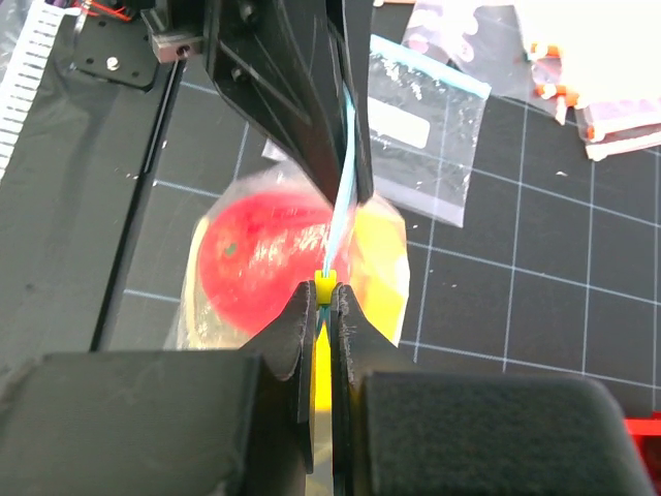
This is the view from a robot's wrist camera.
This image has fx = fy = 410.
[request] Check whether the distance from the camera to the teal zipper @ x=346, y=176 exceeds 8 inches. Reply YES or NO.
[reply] NO.
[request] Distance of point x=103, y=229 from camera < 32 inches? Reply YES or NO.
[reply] YES.
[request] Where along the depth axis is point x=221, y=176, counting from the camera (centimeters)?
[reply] Maybe 39.5 centimeters.
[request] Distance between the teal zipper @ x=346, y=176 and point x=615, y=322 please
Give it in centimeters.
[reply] Close to 49.6 centimeters.
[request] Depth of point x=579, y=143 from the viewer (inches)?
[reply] It's about 20.5 inches away.
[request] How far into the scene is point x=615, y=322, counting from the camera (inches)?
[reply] It's roughly 19.4 inches from the lens.
